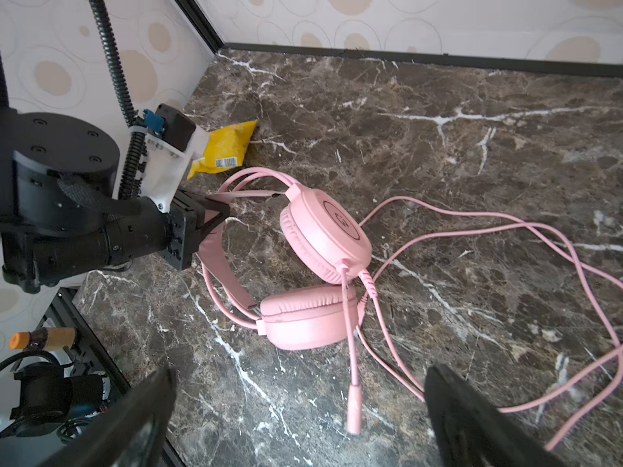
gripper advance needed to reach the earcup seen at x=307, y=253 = 15 cm
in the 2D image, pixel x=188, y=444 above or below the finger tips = below
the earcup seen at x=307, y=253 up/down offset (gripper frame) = 4 cm down
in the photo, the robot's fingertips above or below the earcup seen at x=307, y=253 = below
